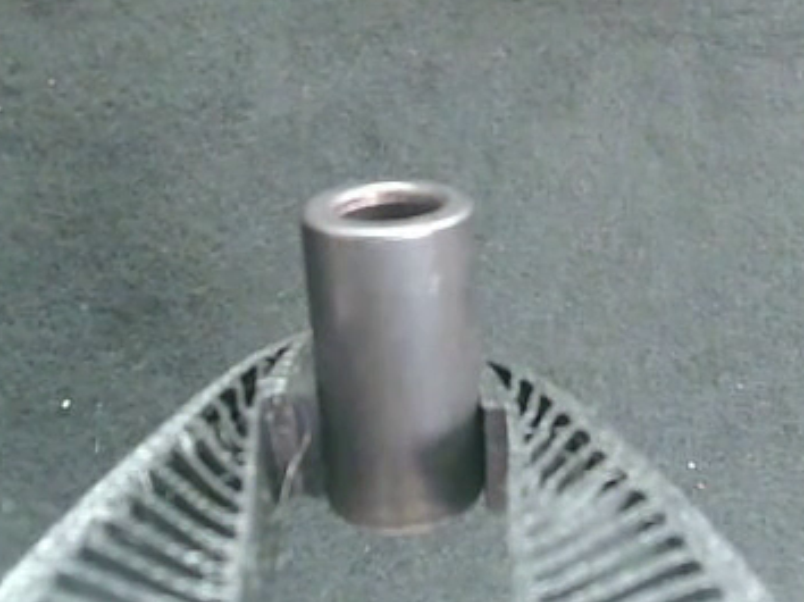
<question>For my lab report, what is the width of the upright sleeve?</question>
<answer>It measures about 0.7 inches.</answer>
<question>Sanity check: how long is the upright sleeve really?</question>
<answer>1.5 inches or so.</answer>
<question>From the camera, how far is the upright sleeve?</question>
<answer>4.3 inches or so.</answer>
